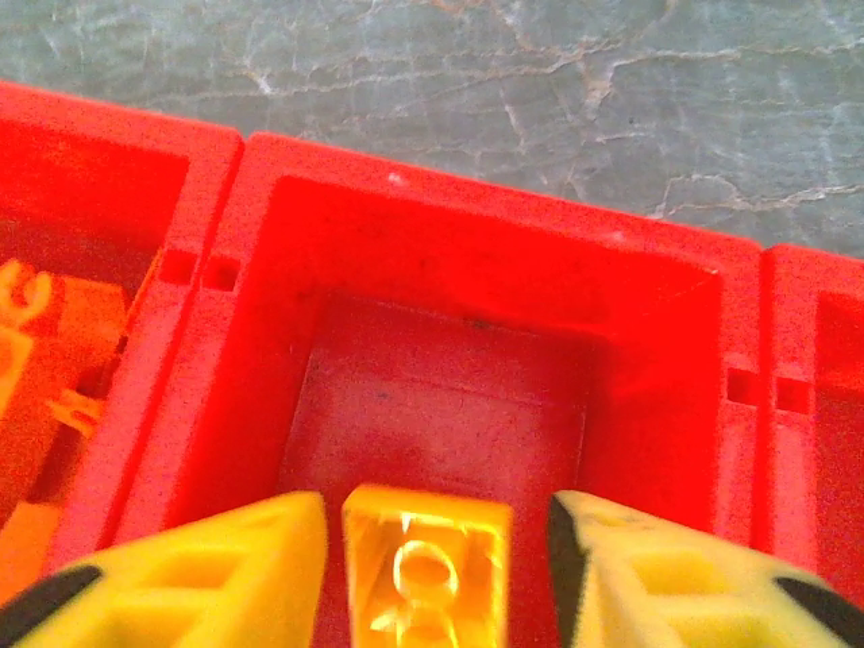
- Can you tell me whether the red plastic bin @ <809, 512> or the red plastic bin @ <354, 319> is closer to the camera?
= red plastic bin @ <809, 512>
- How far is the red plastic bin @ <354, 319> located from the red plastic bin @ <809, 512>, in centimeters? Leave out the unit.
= 13.6
